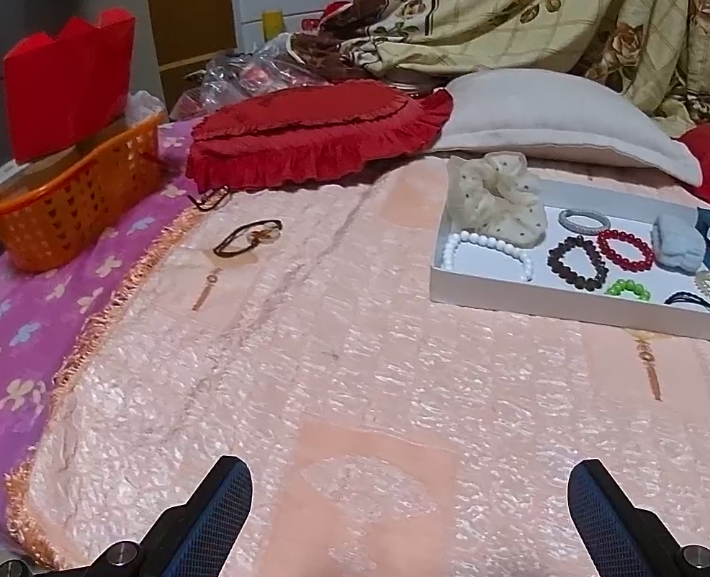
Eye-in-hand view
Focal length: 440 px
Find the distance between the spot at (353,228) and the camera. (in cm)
That's 45.2 cm.

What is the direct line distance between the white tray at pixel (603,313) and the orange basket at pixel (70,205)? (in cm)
It's about 60.0 cm.

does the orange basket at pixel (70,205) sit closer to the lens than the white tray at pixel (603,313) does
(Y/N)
N

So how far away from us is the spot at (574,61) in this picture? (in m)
Estimated at 0.888 m.

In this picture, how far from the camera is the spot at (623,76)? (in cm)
The camera is 90.5 cm from the spot at (623,76).

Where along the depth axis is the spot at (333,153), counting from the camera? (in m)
Roughly 0.532 m from the viewpoint.

